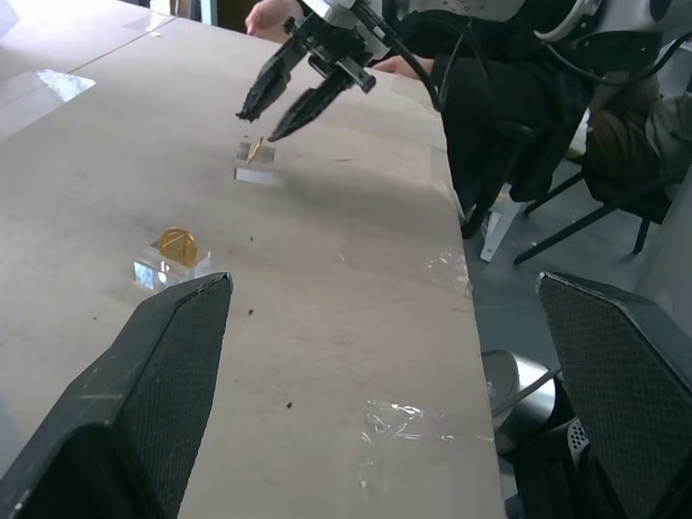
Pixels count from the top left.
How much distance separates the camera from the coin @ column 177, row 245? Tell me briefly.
23.9cm, roughly.
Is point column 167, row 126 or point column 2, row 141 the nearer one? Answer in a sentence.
The closer one is point column 2, row 141.
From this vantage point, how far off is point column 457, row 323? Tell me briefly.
Maybe 26.0cm.
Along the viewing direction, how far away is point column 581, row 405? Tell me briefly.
Somewhere near 8.3cm.
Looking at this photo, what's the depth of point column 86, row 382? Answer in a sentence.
It's about 6.1cm away.
